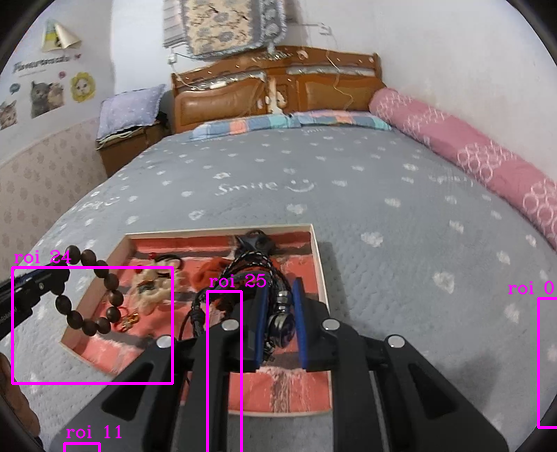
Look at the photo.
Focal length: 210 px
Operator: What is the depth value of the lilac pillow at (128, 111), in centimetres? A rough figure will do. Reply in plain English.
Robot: Relative to the camera, the lilac pillow at (128, 111) sits at a depth of 124 cm.
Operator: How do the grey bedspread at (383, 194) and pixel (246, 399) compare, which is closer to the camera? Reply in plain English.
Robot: Measured from the camera, the closer of the grey bedspread at (383, 194) and pixel (246, 399) is pixel (246, 399).
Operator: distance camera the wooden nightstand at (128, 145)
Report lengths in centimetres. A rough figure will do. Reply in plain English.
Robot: The camera is separated from the wooden nightstand at (128, 145) by 133 cm.
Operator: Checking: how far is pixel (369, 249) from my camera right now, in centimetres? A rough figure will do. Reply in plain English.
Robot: Along the camera's viewing axis, pixel (369, 249) is 30 cm out.
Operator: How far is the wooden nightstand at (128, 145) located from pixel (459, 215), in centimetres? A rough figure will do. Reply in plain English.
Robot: From the wooden nightstand at (128, 145) to pixel (459, 215) it is 200 cm.
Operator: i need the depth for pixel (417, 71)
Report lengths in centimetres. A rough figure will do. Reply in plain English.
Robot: The distance between the camera and pixel (417, 71) comes out to 91 cm.
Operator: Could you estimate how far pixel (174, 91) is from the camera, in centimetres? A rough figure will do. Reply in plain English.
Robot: Pixel (174, 91) sits 142 cm from the camera.
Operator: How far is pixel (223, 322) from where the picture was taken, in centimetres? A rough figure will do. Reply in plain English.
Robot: The camera sees pixel (223, 322) at a depth of 8 cm.
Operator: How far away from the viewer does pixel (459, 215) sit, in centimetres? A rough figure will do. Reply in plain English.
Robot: Relative to the camera, pixel (459, 215) sits at a depth of 35 cm.
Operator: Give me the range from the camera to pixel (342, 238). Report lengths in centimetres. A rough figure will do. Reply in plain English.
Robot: Pixel (342, 238) has a depth from the camera of 33 cm.
